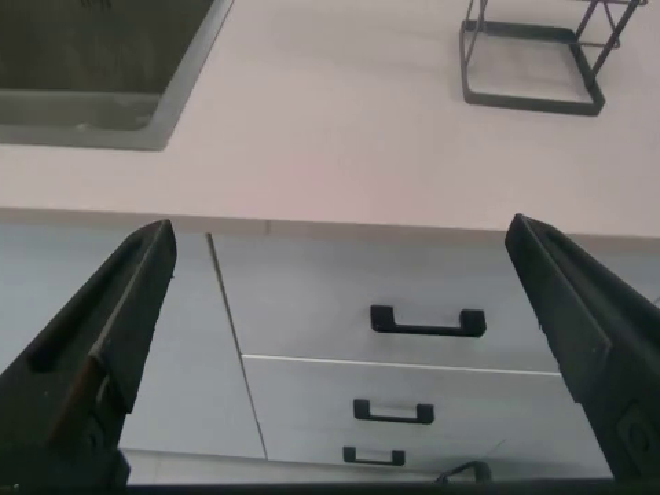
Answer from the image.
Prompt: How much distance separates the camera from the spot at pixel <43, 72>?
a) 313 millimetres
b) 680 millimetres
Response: b) 680 millimetres

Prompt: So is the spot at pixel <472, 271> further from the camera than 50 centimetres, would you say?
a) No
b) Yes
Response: a) No

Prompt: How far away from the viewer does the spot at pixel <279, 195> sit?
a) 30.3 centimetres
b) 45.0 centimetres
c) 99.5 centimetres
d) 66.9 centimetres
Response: a) 30.3 centimetres

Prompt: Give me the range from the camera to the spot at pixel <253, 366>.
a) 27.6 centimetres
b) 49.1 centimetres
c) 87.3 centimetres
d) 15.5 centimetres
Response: b) 49.1 centimetres

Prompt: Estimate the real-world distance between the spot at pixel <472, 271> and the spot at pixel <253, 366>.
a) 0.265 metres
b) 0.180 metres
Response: a) 0.265 metres

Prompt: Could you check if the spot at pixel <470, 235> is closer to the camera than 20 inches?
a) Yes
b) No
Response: a) Yes

